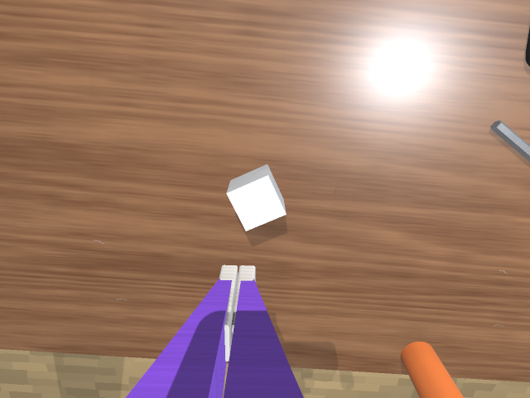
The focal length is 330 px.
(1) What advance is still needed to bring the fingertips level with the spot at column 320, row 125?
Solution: 129 millimeters
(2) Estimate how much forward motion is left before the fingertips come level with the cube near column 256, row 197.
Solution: 95 millimeters
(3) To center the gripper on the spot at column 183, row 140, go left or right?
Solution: Left
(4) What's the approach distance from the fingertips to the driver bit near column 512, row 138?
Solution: 122 millimeters
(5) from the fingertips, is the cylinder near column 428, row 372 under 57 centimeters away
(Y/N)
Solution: Y
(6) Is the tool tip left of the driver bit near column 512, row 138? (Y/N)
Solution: Y
